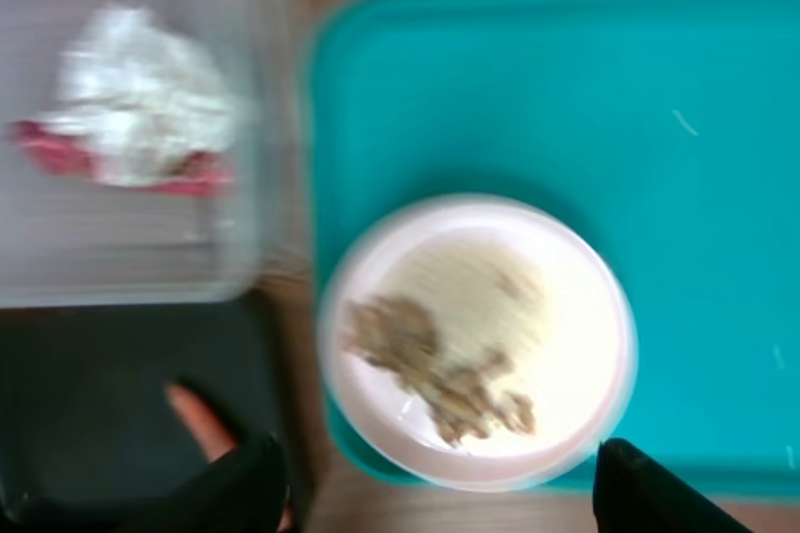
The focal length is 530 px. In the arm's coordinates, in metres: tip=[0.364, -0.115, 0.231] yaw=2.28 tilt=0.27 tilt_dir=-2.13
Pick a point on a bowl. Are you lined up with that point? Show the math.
Bowl: at (453, 241)
Going straight down, the gripper lands at: (472, 253)
Gap right in the picture: about -0.013 m
Gap up in the picture: about 0.007 m
Picture right, in the arm's axes = (cos(yaw), sin(yaw)) = (cos(2.28), sin(2.28)) = (-0.651, 0.759)
Picture up, in the arm's axes = (-sin(yaw), cos(yaw)) = (-0.759, -0.651)
Move = gap right * picture right + gap up * picture up = -0.013 * (-0.651, 0.759) + 0.007 * (-0.759, -0.651) = (0.003, -0.014) m
Goal = tip + move = (0.364, -0.115) + (0.003, -0.014) = (0.367, -0.129) m
Length of the move = sqrt(0.003^2 + (-0.014)^2) = 0.014 m
Lined up (within 0.02 m)? 0.014 < 0.02, so yes
